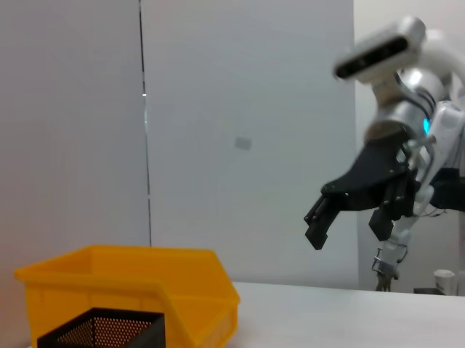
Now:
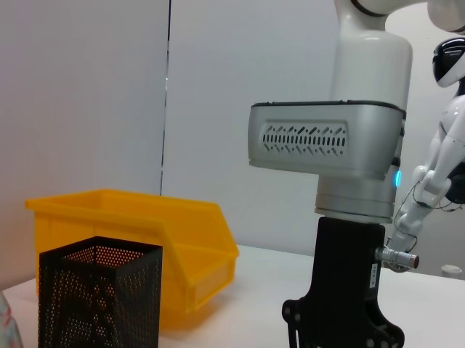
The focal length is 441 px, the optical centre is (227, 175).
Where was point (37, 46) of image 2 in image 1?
[12, 108]
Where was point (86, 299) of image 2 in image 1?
out of view
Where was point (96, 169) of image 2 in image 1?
[83, 223]
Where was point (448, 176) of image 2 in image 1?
[430, 183]
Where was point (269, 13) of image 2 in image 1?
[241, 49]
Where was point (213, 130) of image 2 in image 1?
[198, 169]
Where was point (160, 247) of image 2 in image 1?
[162, 314]
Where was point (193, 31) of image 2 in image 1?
[168, 73]
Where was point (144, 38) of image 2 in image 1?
[120, 85]
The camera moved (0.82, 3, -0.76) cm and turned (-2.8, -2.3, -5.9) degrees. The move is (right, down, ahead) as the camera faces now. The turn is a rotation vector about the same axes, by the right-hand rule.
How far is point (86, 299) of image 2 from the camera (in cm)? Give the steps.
Match in image 1: out of view, so can't triangulate
Depth ≈ 33.5 cm
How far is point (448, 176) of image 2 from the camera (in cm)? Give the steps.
Match in image 1: (430, 183)
Lens distortion: small
With the camera's turn undone = (430, 183) rotated by (2.8, 2.3, 5.9) degrees = (451, 184)
Disparity in y = 184 - 176 = 8 px, too small to triangulate
Depth ≈ 180.1 cm
